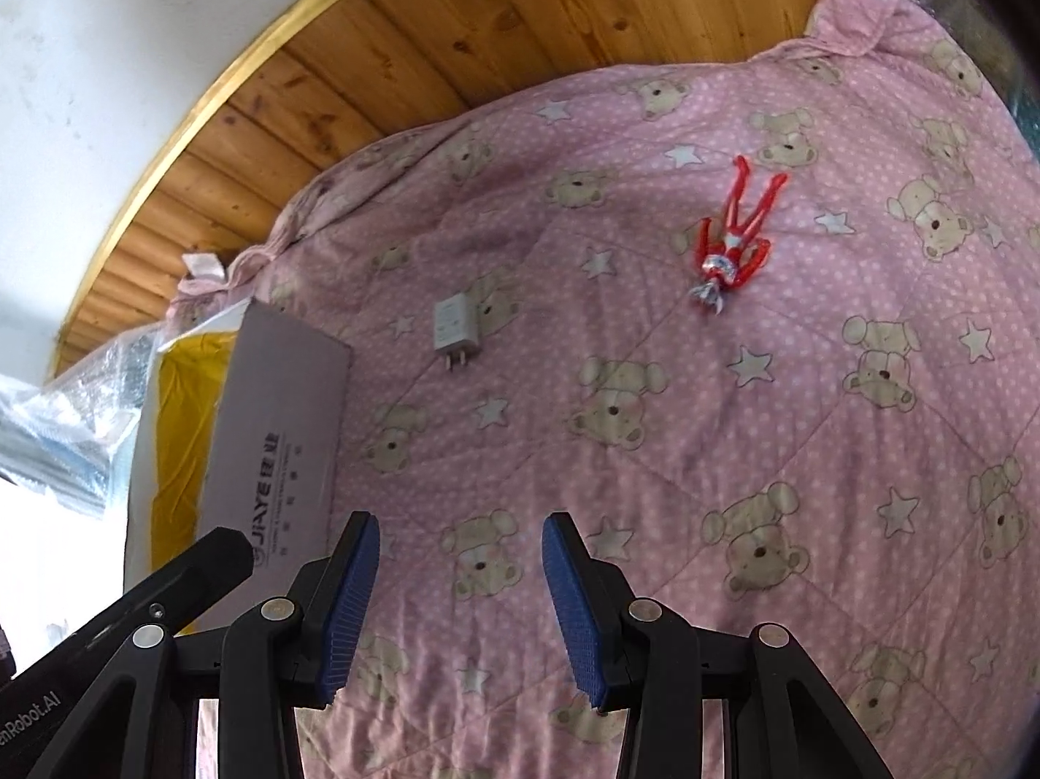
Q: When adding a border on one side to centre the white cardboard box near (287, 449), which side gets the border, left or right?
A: Left
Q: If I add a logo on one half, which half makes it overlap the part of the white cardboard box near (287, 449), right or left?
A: Left
